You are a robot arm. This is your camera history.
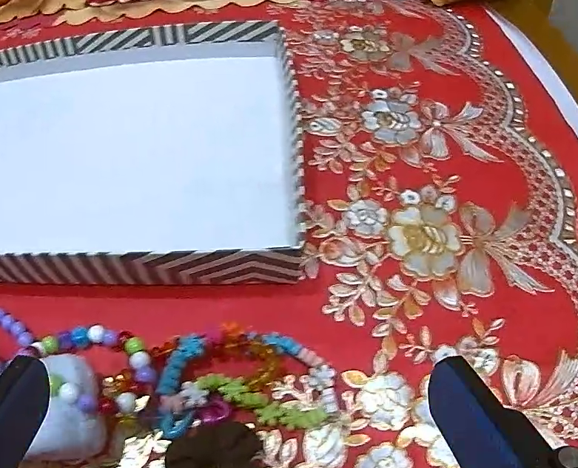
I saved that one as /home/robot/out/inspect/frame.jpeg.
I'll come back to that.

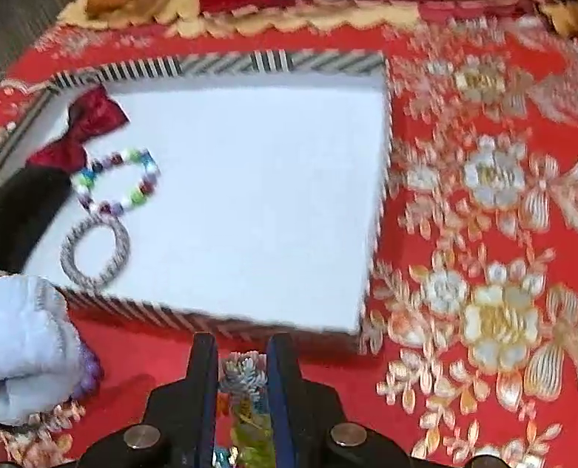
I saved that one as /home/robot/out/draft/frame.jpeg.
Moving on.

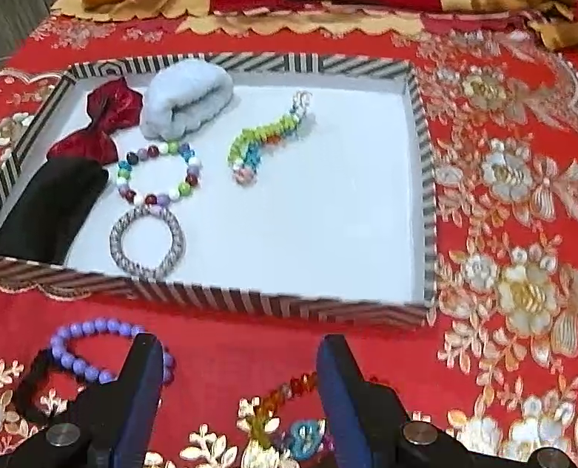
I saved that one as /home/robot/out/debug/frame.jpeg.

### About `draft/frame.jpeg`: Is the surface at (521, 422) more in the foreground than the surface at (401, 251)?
Yes

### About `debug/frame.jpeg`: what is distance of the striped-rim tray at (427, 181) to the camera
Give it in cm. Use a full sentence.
Measured from the camera, the striped-rim tray at (427, 181) is 29.9 centimetres away.

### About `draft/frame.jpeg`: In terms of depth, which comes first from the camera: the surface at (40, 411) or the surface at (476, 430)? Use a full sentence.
Comparing the surface at (40, 411) and the surface at (476, 430), the smaller distance from the camera belongs to the surface at (40, 411).

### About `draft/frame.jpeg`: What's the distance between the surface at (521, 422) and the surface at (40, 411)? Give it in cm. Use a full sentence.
As the crow flies, the surface at (521, 422) to the surface at (40, 411) is 23.5 centimetres.

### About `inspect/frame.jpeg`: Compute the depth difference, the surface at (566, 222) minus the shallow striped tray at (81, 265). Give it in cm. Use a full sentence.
Subtracting the depth of the shallow striped tray at (81, 265) from that of the surface at (566, 222) gives 5.9 centimetres.

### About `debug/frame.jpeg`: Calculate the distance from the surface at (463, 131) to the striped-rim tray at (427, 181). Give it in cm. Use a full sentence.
The Euclidean distance from the surface at (463, 131) to the striped-rim tray at (427, 181) measures 10.4 centimetres.

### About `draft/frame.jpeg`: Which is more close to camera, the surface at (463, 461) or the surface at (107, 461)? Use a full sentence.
The surface at (463, 461) and the surface at (107, 461) differ in depth, and the closer of them is the surface at (107, 461).

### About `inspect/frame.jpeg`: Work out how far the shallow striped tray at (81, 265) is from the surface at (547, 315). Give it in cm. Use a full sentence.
Measured point to point, the shallow striped tray at (81, 265) and the surface at (547, 315) are 26.8 centimetres apart.

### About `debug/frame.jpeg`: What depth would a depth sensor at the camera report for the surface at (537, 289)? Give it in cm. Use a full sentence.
From where the picture was taken, the surface at (537, 289) is about 28.0 centimetres away.

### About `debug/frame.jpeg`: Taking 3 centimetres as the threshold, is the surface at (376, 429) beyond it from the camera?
Yes

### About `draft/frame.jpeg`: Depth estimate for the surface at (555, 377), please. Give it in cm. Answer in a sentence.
The distance between the camera and the surface at (555, 377) comes out to 20.9 centimetres.

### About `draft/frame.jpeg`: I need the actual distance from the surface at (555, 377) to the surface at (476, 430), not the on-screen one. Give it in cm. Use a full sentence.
The distance of the surface at (555, 377) from the surface at (476, 430) is about 5.4 centimetres.

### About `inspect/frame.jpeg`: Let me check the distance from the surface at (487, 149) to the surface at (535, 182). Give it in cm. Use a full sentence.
Measured in 3D, the distance from the surface at (487, 149) to the surface at (535, 182) is 4.5 centimetres.

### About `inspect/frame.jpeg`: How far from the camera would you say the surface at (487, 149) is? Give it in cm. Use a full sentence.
The range from the camera to the surface at (487, 149) is 32.0 centimetres.

